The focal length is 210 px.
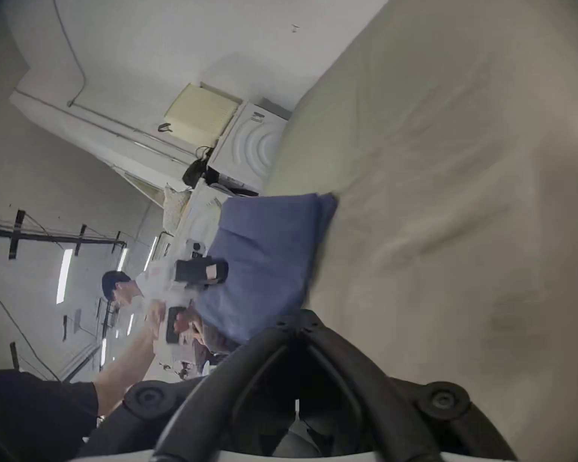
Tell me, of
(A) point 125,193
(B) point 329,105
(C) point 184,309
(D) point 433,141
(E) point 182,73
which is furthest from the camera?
(A) point 125,193

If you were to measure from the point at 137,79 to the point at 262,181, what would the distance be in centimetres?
172.2

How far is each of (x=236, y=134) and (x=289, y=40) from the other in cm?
64.2

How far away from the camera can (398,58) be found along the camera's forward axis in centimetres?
22.2

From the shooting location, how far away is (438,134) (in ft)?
0.434

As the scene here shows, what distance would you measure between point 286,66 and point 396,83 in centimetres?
112.2

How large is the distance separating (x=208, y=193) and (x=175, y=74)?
3.743ft

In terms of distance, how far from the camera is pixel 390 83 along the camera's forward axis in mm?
226

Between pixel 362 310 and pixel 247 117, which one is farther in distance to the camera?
pixel 247 117

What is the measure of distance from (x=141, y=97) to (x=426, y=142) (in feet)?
8.645

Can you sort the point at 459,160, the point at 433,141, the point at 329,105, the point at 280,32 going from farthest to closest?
the point at 280,32 > the point at 329,105 > the point at 433,141 > the point at 459,160

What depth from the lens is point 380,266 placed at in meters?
0.154

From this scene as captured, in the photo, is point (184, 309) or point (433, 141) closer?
point (433, 141)

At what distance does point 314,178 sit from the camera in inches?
14.80

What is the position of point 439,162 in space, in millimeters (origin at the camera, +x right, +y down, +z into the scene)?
(112, -50, 126)

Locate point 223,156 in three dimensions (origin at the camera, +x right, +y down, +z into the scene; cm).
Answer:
(-38.9, -42.9, 115.7)

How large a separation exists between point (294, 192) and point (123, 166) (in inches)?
107.41

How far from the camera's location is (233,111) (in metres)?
1.361

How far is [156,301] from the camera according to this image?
0.332 meters

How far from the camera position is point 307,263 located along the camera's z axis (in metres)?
0.258

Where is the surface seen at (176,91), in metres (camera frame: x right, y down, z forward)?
(-1.025, -1.217, 1.461)

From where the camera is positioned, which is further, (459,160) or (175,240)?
(175,240)

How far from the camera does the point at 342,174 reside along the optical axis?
0.902 feet
